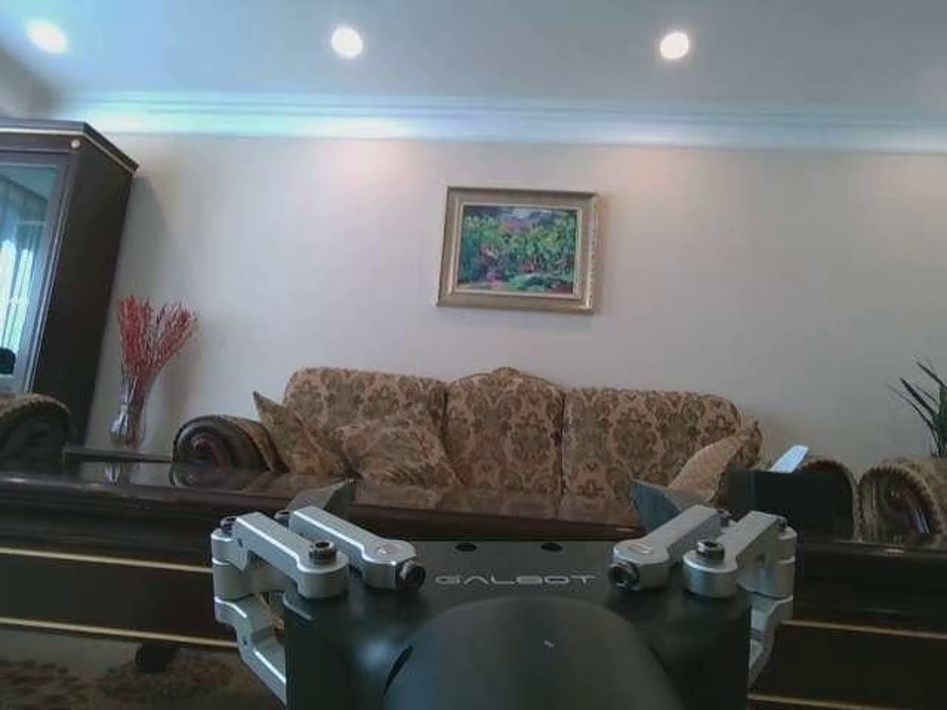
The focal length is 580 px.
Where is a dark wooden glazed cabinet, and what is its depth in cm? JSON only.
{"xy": [45, 280], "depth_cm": 276.9}
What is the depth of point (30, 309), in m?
2.743
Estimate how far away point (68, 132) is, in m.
2.837
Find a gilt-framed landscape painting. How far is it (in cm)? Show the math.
Position in the image: (520, 246)
Edge pixels: (442, 245), (599, 253)
Apparent span = sqrt((599 - 442)^2 + (253 - 245)^2) = 157 px
True span ≈ 82.1 cm
Depth = focal length * true span / apparent span = 580 * 82.1 / 157 = 303.3 cm
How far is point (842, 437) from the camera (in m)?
2.751
